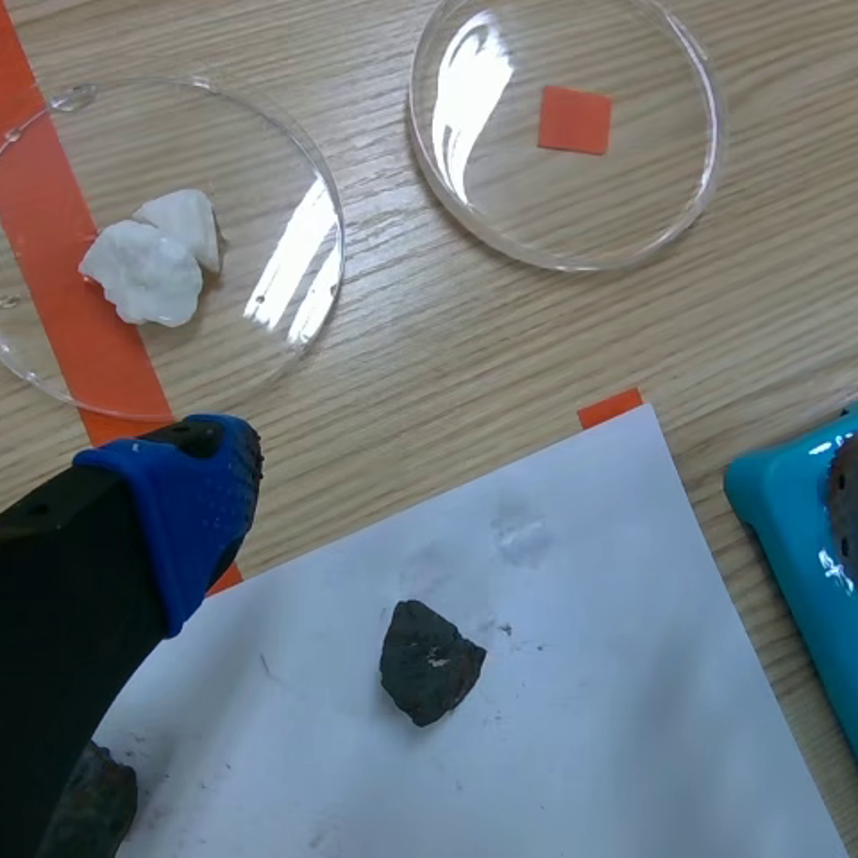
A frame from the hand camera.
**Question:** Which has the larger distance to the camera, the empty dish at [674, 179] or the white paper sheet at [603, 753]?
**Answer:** the empty dish

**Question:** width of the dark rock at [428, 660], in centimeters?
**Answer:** about 2.4 centimeters

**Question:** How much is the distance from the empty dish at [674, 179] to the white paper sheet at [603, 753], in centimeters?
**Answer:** about 16.8 centimeters

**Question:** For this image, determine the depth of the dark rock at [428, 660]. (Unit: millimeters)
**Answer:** about 164 millimeters

